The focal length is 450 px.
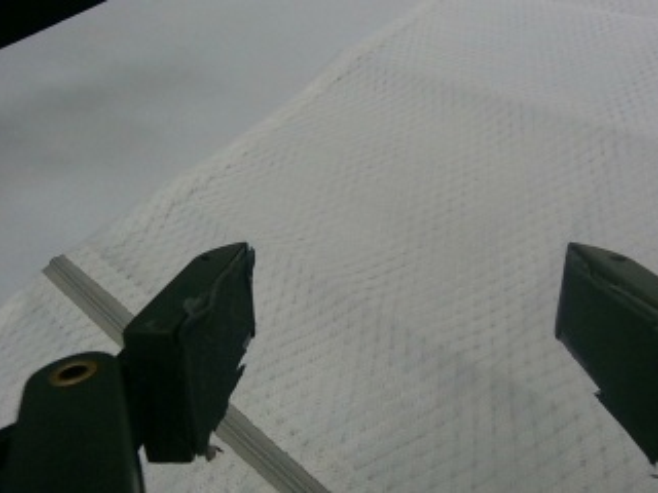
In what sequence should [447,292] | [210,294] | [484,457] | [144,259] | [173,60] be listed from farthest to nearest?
[173,60], [144,259], [447,292], [484,457], [210,294]

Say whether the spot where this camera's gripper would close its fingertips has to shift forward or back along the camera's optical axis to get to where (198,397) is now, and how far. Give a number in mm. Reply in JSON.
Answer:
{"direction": "back", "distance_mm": 38}

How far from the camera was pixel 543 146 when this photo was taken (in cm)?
23.3

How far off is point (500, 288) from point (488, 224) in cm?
3.7

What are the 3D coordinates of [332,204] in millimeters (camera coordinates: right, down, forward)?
(2, -22, 234)

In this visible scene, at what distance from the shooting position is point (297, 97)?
0.30 metres

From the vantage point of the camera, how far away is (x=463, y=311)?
0.18m

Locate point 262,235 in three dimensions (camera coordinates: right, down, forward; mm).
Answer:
(-33, -6, 227)

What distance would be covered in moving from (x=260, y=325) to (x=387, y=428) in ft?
0.23

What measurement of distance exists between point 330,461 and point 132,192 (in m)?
0.19

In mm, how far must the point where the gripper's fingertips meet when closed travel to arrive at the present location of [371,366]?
74

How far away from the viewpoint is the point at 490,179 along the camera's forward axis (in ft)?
0.74

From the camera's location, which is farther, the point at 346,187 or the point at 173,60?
the point at 173,60

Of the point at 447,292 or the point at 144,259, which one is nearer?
the point at 447,292

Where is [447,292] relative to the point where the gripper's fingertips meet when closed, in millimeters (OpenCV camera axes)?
(32, 13, 76)

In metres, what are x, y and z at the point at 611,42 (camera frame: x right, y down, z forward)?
(0.192, -0.139, 0.286)

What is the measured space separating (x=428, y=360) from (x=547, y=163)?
12.9 cm

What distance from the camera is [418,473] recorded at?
0.15 metres

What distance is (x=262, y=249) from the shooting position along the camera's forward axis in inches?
8.68

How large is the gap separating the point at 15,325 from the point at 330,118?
7.79 inches

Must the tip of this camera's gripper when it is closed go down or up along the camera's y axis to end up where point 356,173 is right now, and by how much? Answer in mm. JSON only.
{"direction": "up", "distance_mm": 47}

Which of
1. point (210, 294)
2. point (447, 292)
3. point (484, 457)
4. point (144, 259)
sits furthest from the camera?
point (144, 259)

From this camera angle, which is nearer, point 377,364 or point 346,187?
point 377,364

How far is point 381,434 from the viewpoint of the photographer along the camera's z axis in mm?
157

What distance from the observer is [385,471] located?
148mm

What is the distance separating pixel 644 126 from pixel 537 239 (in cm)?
10.5

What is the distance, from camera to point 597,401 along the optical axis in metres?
0.15
